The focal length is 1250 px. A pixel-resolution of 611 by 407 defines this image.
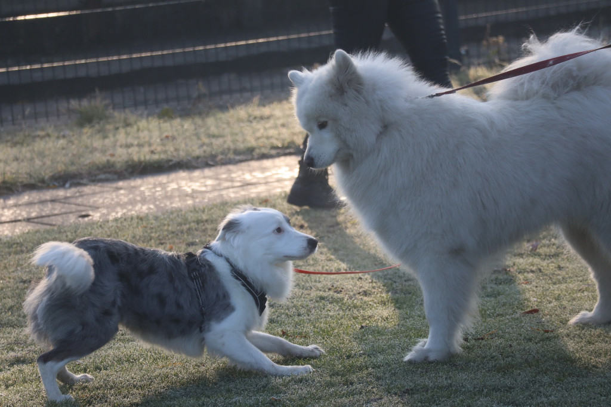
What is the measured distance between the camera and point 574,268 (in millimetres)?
8398

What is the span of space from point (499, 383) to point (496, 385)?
1.7 inches

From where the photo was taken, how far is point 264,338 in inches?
249

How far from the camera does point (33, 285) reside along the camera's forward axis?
5863mm

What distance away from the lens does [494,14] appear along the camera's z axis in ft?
76.8

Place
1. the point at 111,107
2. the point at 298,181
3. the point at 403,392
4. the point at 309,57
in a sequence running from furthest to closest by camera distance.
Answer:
the point at 309,57, the point at 111,107, the point at 298,181, the point at 403,392

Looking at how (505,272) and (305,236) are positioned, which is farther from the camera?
(505,272)

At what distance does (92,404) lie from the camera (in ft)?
18.3

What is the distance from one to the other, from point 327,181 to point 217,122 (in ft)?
18.8

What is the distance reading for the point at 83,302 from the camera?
5.47 m

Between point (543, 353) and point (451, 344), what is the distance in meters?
0.45

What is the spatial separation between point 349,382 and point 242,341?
58cm

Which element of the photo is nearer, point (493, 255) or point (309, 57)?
point (493, 255)

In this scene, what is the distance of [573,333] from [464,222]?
1.12 metres

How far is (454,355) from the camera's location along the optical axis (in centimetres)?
604

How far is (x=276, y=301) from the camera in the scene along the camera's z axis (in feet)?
21.7

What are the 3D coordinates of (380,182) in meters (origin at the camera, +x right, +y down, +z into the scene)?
(0.37, -0.10, 6.05)

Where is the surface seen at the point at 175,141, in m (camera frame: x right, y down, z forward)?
(-1.59, -0.76, 15.24)

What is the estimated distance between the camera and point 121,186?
12883 mm

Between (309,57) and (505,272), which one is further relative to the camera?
(309,57)

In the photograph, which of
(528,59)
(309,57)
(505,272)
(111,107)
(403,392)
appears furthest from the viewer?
(309,57)

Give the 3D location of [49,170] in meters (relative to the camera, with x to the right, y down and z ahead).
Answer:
(-2.70, -0.34, 13.19)

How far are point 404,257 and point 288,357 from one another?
864mm
